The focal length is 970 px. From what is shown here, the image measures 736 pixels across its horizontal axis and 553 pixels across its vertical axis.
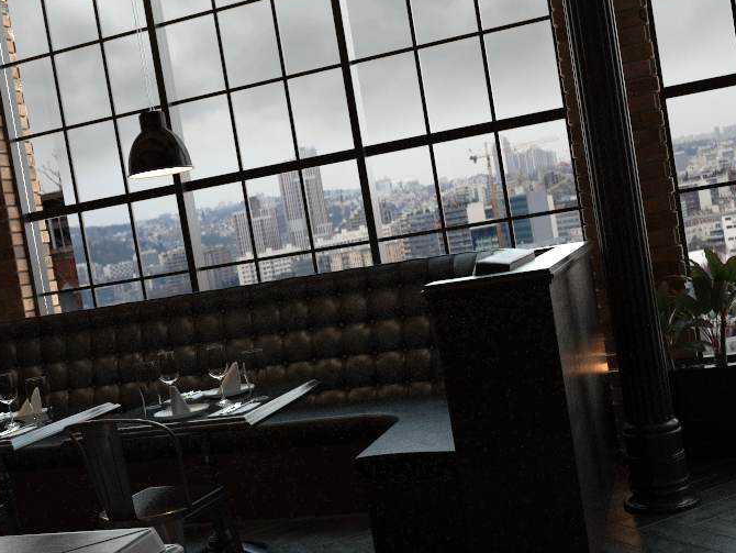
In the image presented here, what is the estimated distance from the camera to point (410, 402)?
16.0 feet

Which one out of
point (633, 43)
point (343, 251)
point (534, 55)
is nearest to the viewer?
point (633, 43)

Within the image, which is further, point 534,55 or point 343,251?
point 343,251

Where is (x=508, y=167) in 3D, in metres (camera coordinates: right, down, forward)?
(0.80, -0.62, 5.65)

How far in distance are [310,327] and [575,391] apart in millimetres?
2033

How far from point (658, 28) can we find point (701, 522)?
8.87ft

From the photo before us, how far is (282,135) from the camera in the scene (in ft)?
19.8

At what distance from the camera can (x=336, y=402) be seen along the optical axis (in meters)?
5.30

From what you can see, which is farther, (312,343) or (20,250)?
(20,250)

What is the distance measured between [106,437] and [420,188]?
9.22 ft

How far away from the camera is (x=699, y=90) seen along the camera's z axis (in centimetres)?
530

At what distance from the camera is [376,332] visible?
17.4ft

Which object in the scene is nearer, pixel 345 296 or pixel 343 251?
pixel 345 296

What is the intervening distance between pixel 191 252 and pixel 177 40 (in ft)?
4.44

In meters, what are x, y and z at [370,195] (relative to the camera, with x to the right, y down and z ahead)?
(0.01, -0.48, 5.82)

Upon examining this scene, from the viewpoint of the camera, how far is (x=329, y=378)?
5.35 m

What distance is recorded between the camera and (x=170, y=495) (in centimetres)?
391

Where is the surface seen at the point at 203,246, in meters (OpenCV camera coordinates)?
(-1.06, -0.19, 6.25)

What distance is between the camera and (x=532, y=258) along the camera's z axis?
167 inches

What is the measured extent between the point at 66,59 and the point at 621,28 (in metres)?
3.56

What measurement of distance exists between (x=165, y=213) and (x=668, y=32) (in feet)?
10.6

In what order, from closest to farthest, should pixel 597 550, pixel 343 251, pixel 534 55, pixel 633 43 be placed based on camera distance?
pixel 597 550
pixel 633 43
pixel 534 55
pixel 343 251

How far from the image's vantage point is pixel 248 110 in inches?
239
